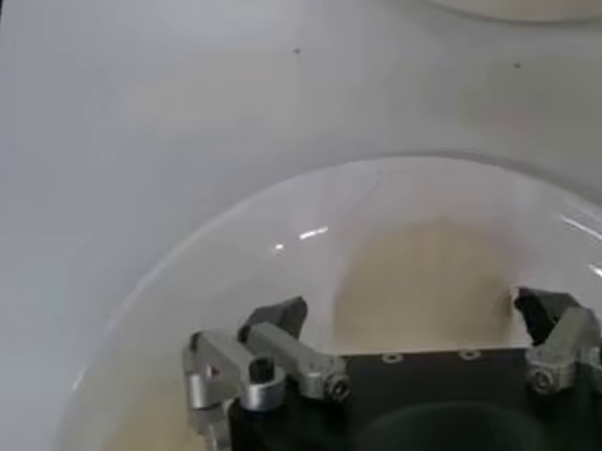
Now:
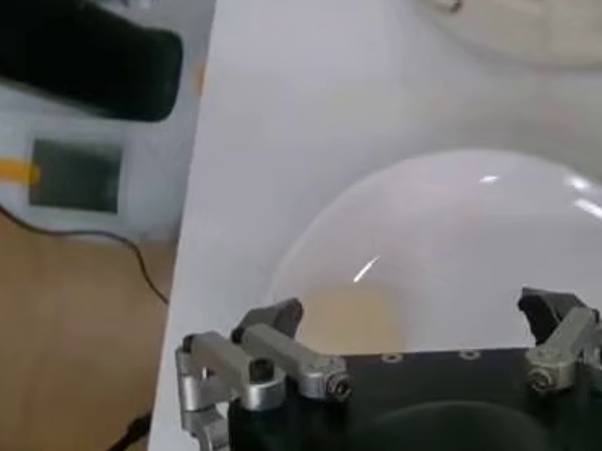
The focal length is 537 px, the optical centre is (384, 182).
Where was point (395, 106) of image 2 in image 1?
[289, 88]
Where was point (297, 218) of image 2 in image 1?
[141, 264]
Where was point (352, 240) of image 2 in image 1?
[217, 302]
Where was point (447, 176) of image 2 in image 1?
[362, 195]
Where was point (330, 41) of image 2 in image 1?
out of view
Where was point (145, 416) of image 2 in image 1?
out of view
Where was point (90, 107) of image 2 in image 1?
out of view
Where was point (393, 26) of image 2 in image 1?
out of view
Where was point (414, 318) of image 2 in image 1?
hidden
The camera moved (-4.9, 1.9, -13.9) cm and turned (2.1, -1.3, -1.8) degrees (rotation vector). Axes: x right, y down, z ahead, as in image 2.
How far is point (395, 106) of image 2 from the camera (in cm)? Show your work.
Same point in image 1: (289, 88)
Lens distortion: small
With the camera's turn undone = (289, 88) rotated by (-2.1, 1.3, 1.8) degrees = (305, 106)
Parallax in x = 305 − 395 = -90 px
Pixels from centre = 305 − 384 = -79 px
Depth = (focal length × move right − pixels from centre × move ahead) / parallax = (537 × (-4.9) − (-79) × (-13.9)) / (-90) = (-2631.3 − 1098.1) / (-90) = -3729.4 / (-90) = 41.4 cm
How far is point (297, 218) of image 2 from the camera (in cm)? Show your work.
Same point in image 1: (141, 264)
Lens distortion: small
With the camera's turn undone = (141, 264) rotated by (-2.1, 1.3, 1.8) degrees = (151, 276)
Parallax in x = 151 − 297 = -146 px
Pixels from centre = 151 − 384 = -233 px
Depth = (focal length × move right − pixels from centre × move ahead) / parallax = (537 × (-4.9) − (-233) × (-13.9)) / (-146) = (-2631.3 − 3238.7) / (-146) = -5870 / (-146) = 40.2 cm
